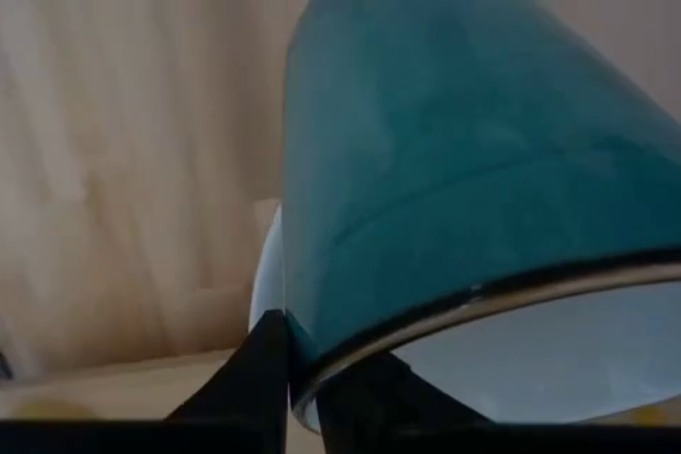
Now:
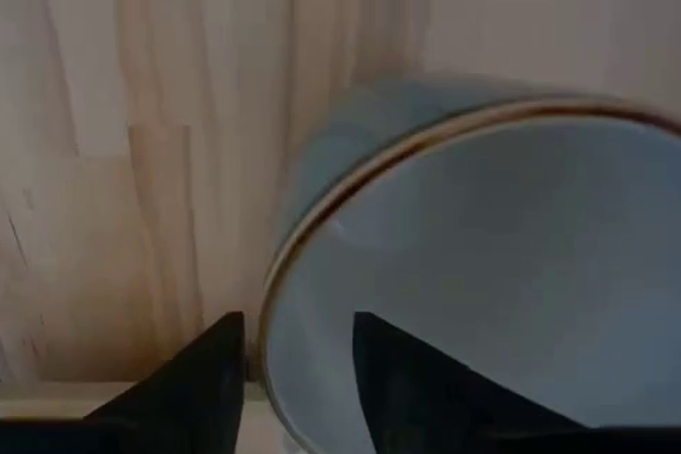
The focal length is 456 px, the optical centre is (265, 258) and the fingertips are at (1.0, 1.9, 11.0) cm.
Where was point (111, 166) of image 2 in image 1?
[77, 206]
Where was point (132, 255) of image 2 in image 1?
[103, 271]
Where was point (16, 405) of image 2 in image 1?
[40, 396]
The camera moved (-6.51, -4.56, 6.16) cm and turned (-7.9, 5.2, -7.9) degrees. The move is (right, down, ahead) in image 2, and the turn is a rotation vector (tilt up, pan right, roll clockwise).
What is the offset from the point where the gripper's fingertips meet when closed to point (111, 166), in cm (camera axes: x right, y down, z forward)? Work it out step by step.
In image 1: (77, 206)
Lens distortion: small
With the camera's turn undone = (77, 206) rotated by (7.9, -5.2, 7.9) degrees = (34, 107)
Parallax in x = 34 − 111 = -77 px
Pixels from centre = 34 − 265 = -231 px
Depth = (focal length × move right − pixels from centre × move ahead) ÷ parallax = (456 × (-6.51) − (-231) × 6.16) ÷ (-77) = (-2968.56 − (-1422.96)) ÷ (-77) = -1545.6 ÷ (-77) = 20.1 cm
Right of the camera = (x − centre x) × depth ÷ focal length = (111 − 265) × 20.1 ÷ 456 = -6.8 cm
Down from the camera = (y − centre y) × depth ÷ focal length = (166 − 258) × 20.1 ÷ 456 = -4.1 cm
Offset = (right, down, depth) − fingertips = (-6.8, -4.1, 20.1) − (1.0, 1.9, 11.0) = (-7.8, -6.0, 9.1) cm
Would closing now pinch that exact spot? no
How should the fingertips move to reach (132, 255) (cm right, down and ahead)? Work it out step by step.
In image 1: (103, 271)
Lens distortion: small
With the camera's turn undone = (103, 271) rotated by (7.9, -5.2, 7.9) degrees = (57, 181)
Parallax in x = 57 − 132 = -75 px
Pixels from centre = 57 − 265 = -208 px
Depth = (focal length × move right − pixels from centre × move ahead) ÷ parallax = (456 × (-6.51) − (-208) × 6.16) ÷ (-75) = (-2968.56 − (-1281.28)) ÷ (-75) = -1687.28 ÷ (-75) = 22.5 cm
Right of the camera = (x − centre x) × depth ÷ focal length = (132 − 265) × 22.5 ÷ 456 = -6.6 cm
Down from the camera = (y − centre y) × depth ÷ focal length = (255 − 258) × 22.5 ÷ 456 = -0.1 cm
Offset = (right, down, depth) − fingertips = (-6.6, -0.1, 22.5) − (1.0, 1.9, 11.0) = (-7.6, -2.0, 11.5) cm
Would closing now pinch that exact spot? no
